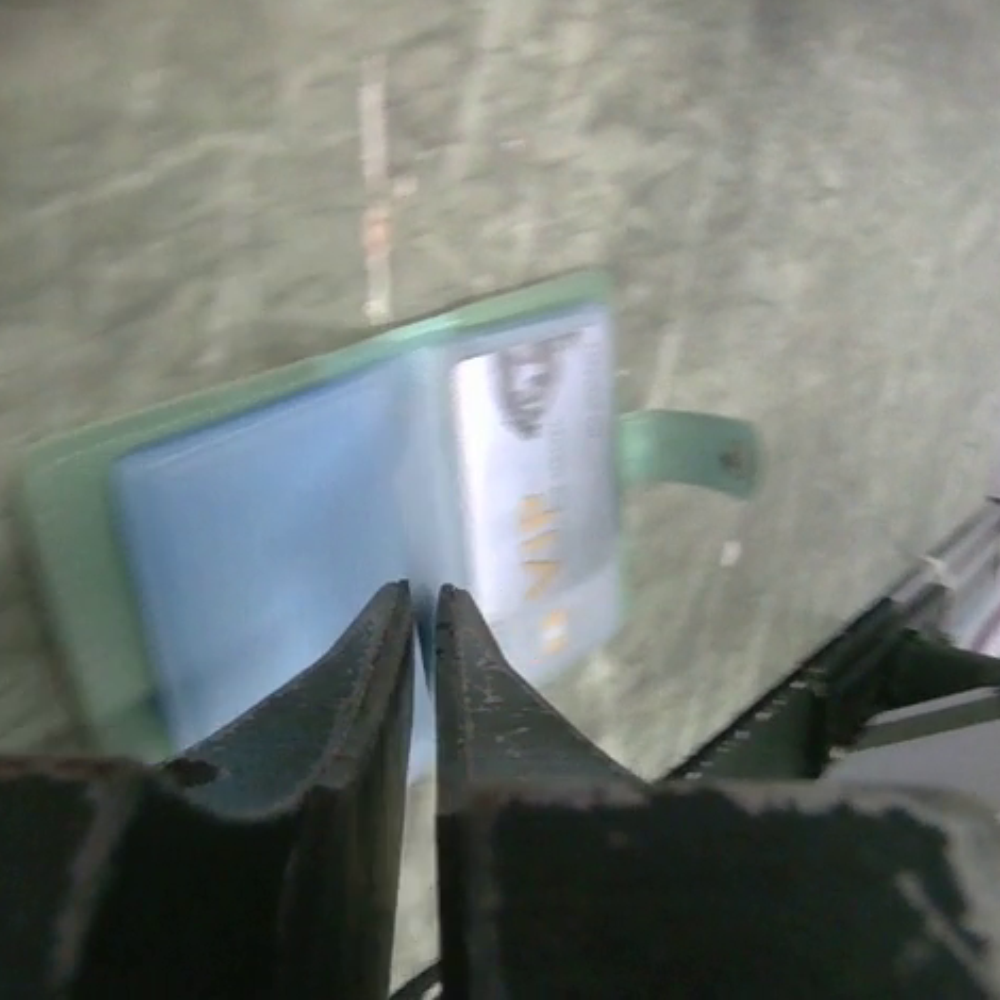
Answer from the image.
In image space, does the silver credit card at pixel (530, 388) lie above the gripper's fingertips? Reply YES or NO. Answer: YES
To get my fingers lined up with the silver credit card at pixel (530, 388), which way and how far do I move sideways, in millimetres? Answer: right by 21
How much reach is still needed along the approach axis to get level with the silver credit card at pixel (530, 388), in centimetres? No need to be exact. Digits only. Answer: 8
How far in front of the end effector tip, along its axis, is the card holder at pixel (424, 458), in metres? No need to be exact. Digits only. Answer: 0.05
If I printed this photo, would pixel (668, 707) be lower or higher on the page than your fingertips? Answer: lower
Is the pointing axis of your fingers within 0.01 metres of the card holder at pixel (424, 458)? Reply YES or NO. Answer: NO
